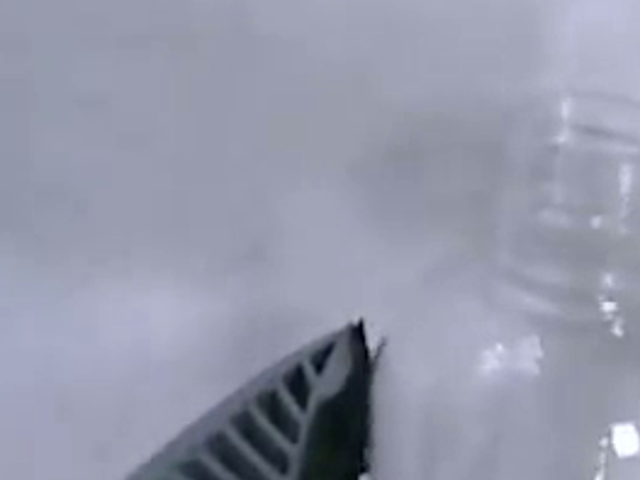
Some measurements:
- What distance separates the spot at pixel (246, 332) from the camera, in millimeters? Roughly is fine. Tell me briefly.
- Its depth is about 139 mm.
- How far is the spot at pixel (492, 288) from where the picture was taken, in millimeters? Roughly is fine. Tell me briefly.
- The spot at pixel (492, 288) sits about 133 mm away.
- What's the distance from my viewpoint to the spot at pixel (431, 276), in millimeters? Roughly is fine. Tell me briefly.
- It's about 133 mm away.
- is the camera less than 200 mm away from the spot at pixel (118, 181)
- yes
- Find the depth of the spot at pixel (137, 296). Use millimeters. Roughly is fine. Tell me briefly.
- Close to 139 mm.
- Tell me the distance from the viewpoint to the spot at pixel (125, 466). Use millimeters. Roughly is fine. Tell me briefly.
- It's 150 mm away.
